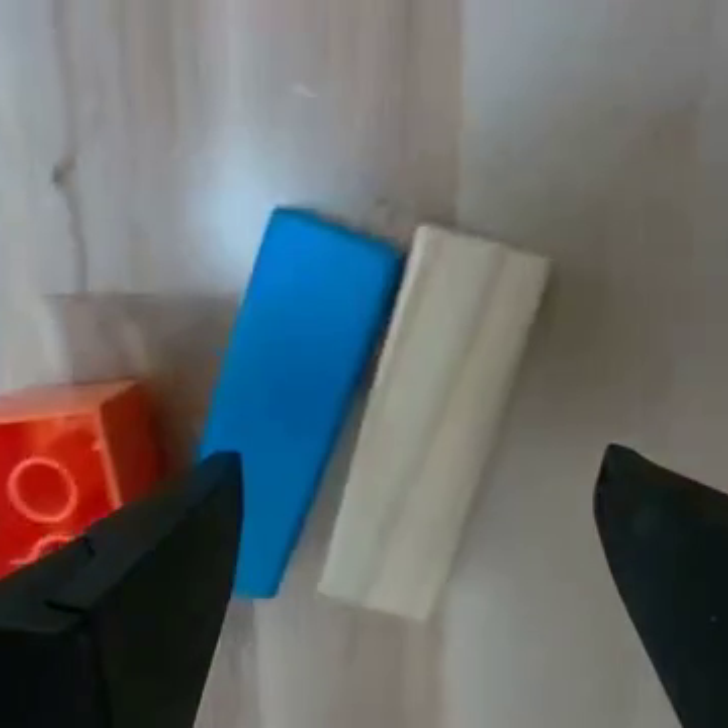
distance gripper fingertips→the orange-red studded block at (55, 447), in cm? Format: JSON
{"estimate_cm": 6.8}

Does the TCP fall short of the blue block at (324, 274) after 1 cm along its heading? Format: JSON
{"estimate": true}

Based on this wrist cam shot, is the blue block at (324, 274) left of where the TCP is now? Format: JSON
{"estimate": true}

